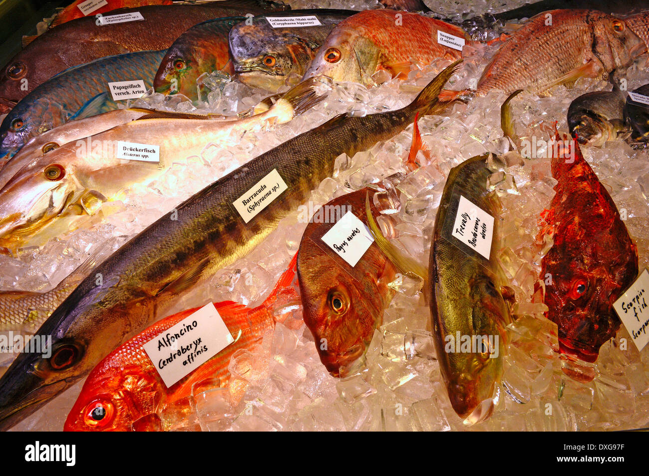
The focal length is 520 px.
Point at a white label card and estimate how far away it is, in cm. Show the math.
Pixel: (188, 344)
Opposite edges: (155, 367), (222, 319)
Apparent size = sqrt((222 - 155)^2 + (367 - 319)^2) = 82 px
True size ≈ 8.0 cm
Distance from the camera = focal length * true size / apparent size = 520 * 8.0 / 82 = 50.7 cm
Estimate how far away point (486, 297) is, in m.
0.47
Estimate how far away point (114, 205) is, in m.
0.68
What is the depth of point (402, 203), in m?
0.61
